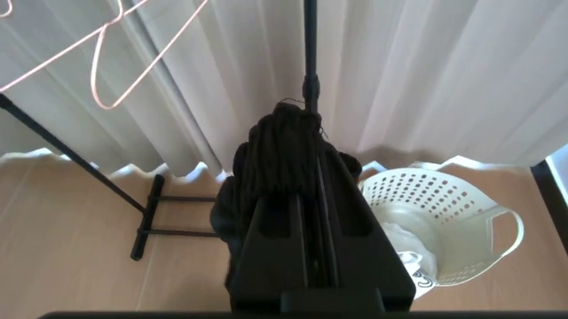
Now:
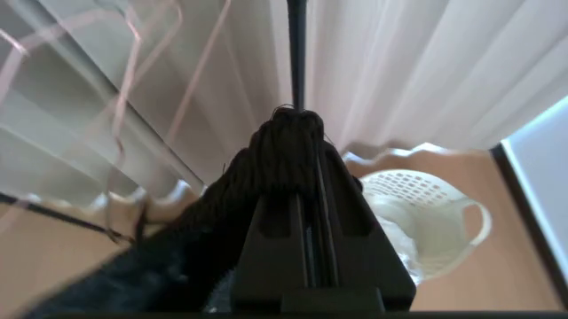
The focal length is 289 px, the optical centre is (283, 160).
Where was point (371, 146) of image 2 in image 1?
[399, 151]
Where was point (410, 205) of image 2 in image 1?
[434, 216]
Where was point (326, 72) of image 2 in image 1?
[353, 51]
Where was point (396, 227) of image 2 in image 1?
[413, 237]
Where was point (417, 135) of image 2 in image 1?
[449, 145]
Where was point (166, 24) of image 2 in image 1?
out of view
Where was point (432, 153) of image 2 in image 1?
[465, 167]
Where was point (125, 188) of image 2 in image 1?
[148, 165]
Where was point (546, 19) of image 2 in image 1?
out of view
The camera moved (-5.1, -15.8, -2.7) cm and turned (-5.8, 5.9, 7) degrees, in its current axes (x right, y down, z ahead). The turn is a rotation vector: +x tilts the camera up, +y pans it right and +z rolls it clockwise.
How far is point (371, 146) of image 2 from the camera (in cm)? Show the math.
In image 1: (399, 151)
Lens distortion: small
With the camera's turn undone = (399, 151) rotated by (5.8, -5.9, -7) degrees = (363, 110)
Shift in y = 110 − 146 = -36 px
Pixels from centre = 110 − 160 = -50 px
Depth = (focal length × move down − pixels from centre × move ahead) / shift = (289 × (-15.8) − (-50) × (-2.7)) / (-36) = (-4566.2 − 135) / (-36) = -4701.2 / (-36) = 130.6 cm
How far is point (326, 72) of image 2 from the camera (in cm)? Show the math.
In image 1: (353, 51)
Lens distortion: small
With the camera's turn undone = (353, 51) rotated by (5.8, -5.9, -7) degrees = (309, 12)
Shift in y = 12 − 72 = -60 px
Pixels from centre = 12 − 160 = -148 px
Depth = (focal length × move down − pixels from centre × move ahead) / shift = (289 × (-15.8) − (-148) × (-2.7)) / (-60) = (-4566.2 − 399.6) / (-60) = -4965.8 / (-60) = 82.8 cm
